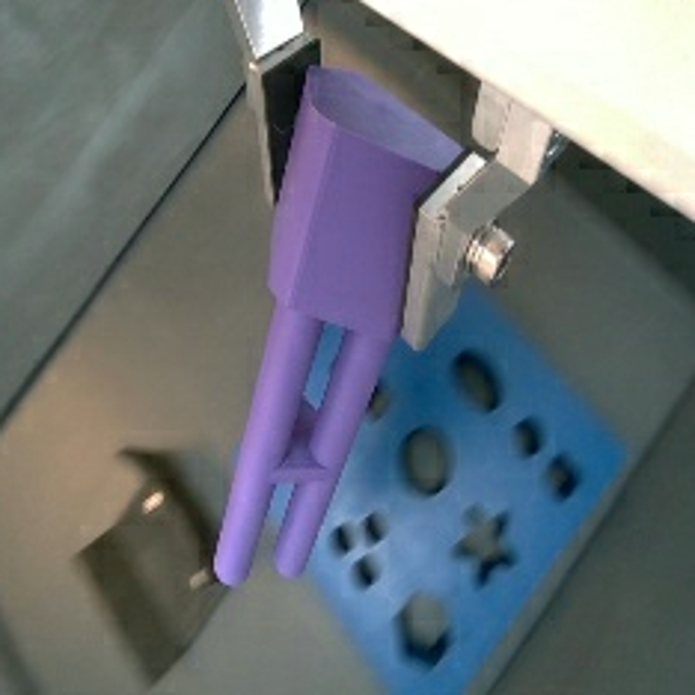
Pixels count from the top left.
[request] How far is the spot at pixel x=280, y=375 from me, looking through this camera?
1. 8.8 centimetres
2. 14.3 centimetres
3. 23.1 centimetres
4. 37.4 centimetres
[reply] 2
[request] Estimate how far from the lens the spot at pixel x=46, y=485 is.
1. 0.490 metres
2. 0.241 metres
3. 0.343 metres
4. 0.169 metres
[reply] 1
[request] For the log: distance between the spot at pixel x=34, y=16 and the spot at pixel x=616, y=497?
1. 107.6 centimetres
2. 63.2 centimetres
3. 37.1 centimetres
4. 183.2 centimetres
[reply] 2
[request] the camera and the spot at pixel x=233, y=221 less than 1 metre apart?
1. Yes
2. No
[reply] 1
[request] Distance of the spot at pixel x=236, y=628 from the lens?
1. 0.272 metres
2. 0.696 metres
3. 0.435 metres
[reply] 3
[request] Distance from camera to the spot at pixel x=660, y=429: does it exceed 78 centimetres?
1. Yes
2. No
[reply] 2
